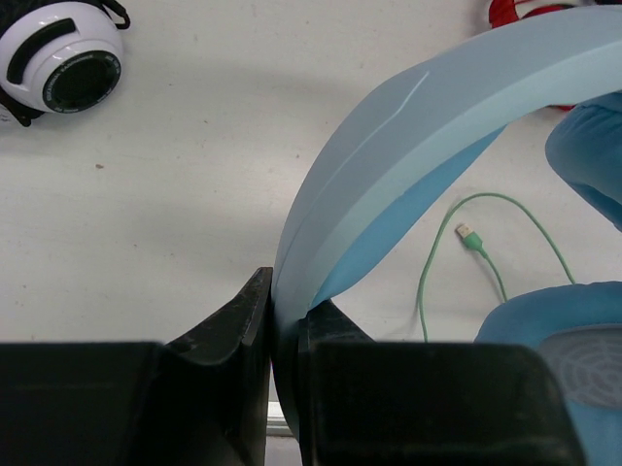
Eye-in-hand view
The surface at (60, 90) appears at a camera distance of 0.29 m.
Between the surface at (349, 22) and the light-blue headphones at (389, 127), the object deeper in the scene is the surface at (349, 22).
The surface at (475, 261) appears at a camera distance of 0.42 m.
The distance from the camera to the surface at (187, 242) is 0.36 m.
In this photo, of the surface at (507, 61) and the surface at (295, 232), the more distant one is the surface at (295, 232).
Along the camera's viewing axis, the surface at (469, 259) is 0.42 m out.
As the crow flies, the surface at (507, 61) to the light-blue headphones at (389, 127) is 0.03 m.
